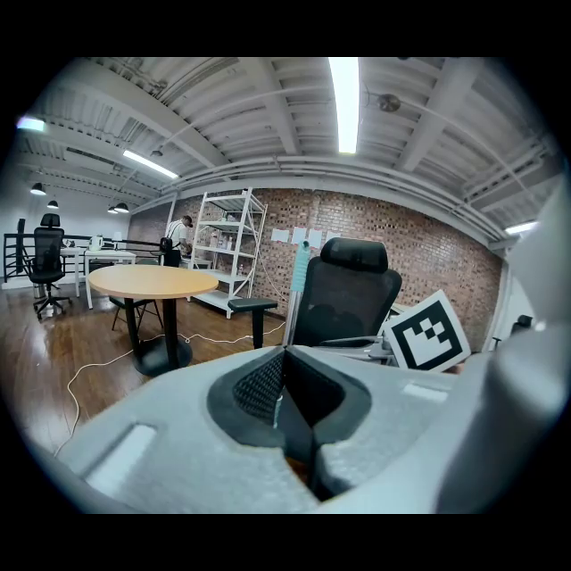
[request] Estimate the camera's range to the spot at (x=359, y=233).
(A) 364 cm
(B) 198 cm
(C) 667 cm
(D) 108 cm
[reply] (B)
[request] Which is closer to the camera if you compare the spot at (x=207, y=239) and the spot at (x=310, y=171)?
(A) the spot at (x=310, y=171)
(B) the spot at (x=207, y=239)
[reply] (A)
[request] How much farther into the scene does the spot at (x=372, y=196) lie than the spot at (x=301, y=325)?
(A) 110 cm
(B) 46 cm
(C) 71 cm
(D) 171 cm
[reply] (A)
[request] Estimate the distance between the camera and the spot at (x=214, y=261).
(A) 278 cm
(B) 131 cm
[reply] (A)
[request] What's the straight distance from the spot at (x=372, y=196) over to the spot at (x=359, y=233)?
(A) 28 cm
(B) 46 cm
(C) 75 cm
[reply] (C)
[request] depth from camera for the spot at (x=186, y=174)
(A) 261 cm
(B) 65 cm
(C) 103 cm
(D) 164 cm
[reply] (A)
